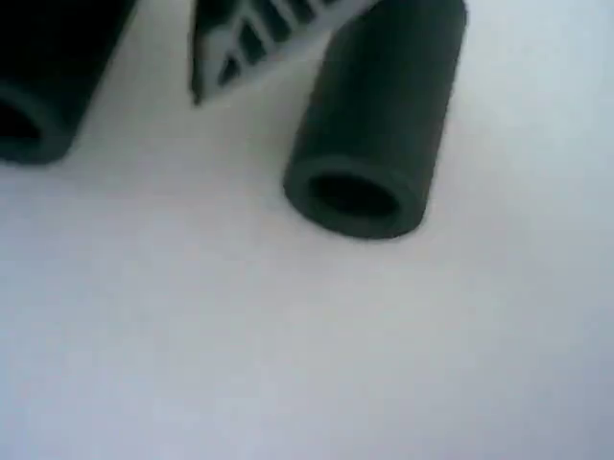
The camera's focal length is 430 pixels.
Measured from the camera, the spot at pixel (x=438, y=192) is 12.5 centimeters away.
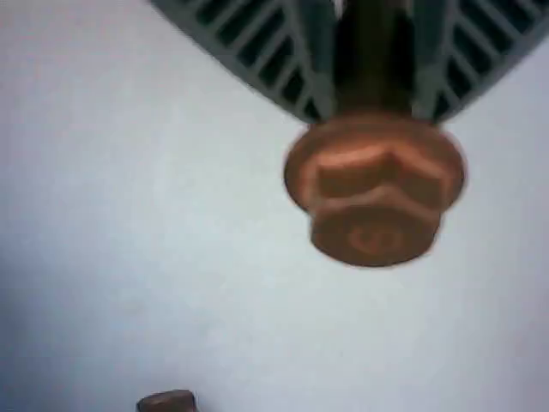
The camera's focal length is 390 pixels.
Measured from the camera, the spot at pixel (x=508, y=270) is 24.0 centimeters away.
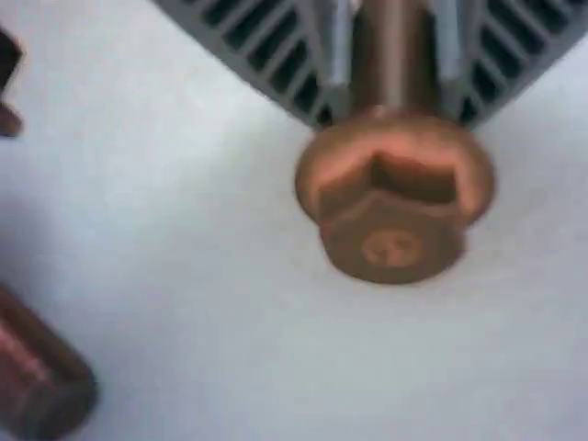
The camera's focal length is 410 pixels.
Measured from the camera, the spot at pixel (x=279, y=172) is 10.8 centimeters away.
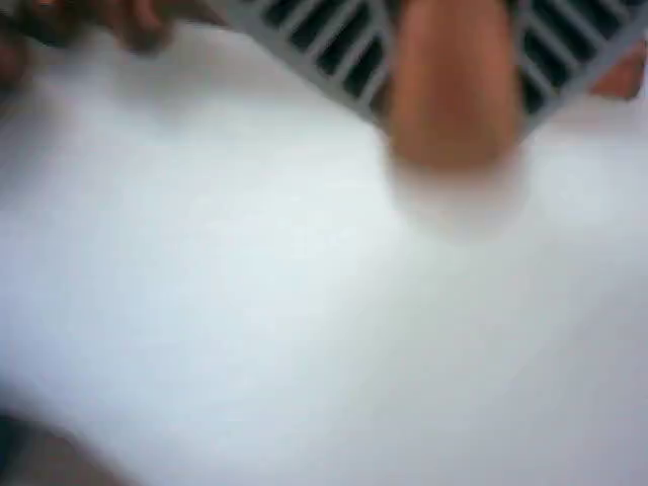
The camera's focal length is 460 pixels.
Measured from the camera, the spot at pixel (x=51, y=98) is 13.0 centimeters away.
